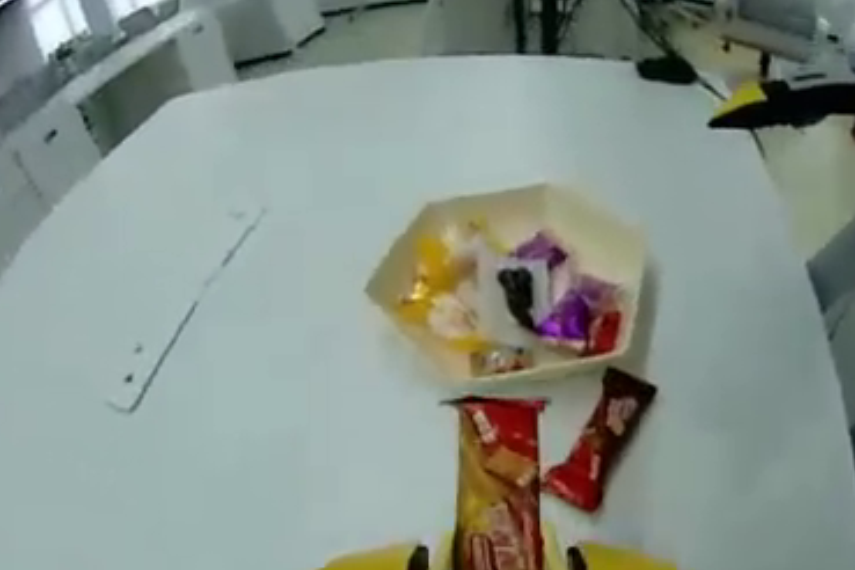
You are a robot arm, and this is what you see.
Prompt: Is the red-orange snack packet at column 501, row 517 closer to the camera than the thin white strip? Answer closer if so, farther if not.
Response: Closer

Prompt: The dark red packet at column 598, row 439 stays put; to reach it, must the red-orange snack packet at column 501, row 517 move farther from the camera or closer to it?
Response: Farther

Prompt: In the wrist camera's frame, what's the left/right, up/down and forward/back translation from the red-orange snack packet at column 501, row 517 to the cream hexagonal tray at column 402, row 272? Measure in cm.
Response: Left by 7.5 cm; up by 10.7 cm; forward by 25.3 cm

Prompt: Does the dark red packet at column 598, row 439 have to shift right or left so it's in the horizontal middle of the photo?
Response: Left

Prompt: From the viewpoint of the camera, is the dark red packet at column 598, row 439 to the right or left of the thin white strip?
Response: Right

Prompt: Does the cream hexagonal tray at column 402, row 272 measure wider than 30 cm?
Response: No

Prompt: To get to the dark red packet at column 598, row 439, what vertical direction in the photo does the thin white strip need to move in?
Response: Down

